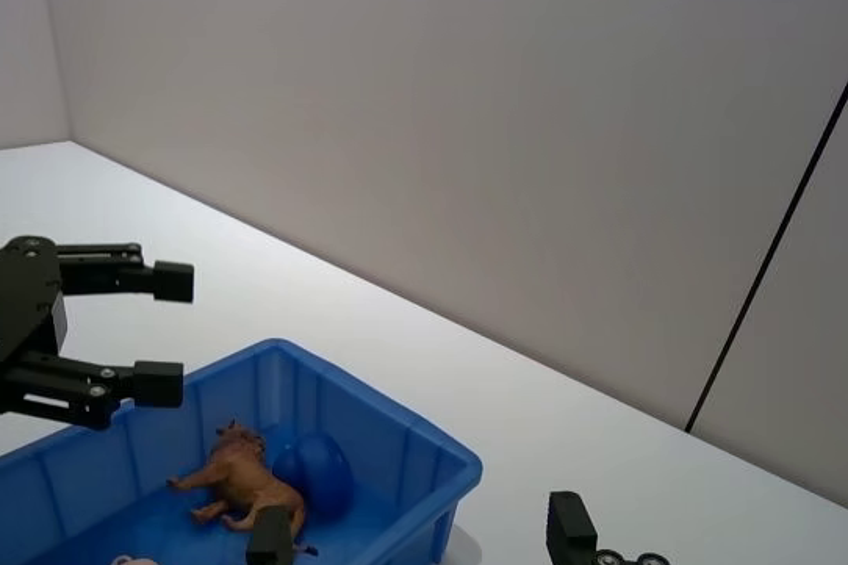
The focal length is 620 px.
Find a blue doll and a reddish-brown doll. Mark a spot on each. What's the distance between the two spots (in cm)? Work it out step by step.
Blue doll: pixel (318, 470), depth ≈ 37.2 cm
Reddish-brown doll: pixel (249, 484), depth ≈ 37.1 cm
Difference in the image plane ≈ 4.2 cm
Depth difference = 37.2 - 37.1 = 0.1 cm
Total distance = √(difference in the image plane² + depth difference²) = √(4.2² + 0.1²) = 4.2 cm
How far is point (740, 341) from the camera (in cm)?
46.2
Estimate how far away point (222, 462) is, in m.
0.379
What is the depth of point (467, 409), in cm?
50.2
